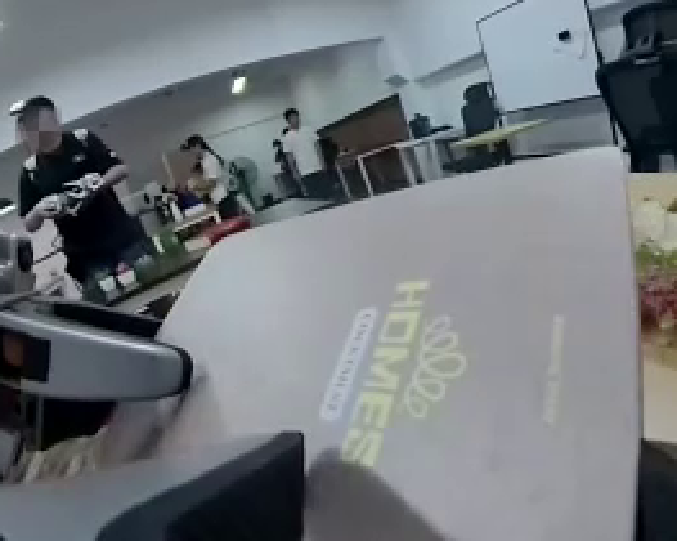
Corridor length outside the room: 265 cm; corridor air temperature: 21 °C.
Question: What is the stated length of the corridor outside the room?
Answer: The stated length of the corridor is 265 cm.

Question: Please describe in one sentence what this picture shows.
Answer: A gripper is at a grey book with yellow lettering on its cover, while several people, tables, chairs and a whiteboard are visible in the room behind it.

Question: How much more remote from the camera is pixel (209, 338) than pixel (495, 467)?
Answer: 13 cm

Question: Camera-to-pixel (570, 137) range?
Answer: 275 cm

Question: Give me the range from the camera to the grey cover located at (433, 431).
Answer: 9 cm

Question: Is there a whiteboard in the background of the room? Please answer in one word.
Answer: Yes

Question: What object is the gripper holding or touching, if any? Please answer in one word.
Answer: Book

